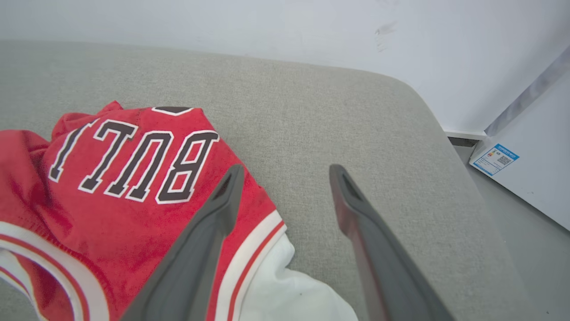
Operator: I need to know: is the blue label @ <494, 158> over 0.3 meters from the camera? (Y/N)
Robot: Y
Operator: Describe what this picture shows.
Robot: A red garment with white, striped trim and black-and-white lettering lies on a grey surface below two dark gripper fingers, with a white wall behind and a white object with a blue label off to the right.
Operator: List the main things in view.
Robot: red and white garment, grey table, gripper fingers, white wall, white object with blue label
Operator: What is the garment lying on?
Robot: a grey tabletop
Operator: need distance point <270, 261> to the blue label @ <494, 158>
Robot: 0.874 meters
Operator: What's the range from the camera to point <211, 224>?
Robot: 0.076 meters
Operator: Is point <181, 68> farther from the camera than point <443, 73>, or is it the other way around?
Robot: point <443, 73>
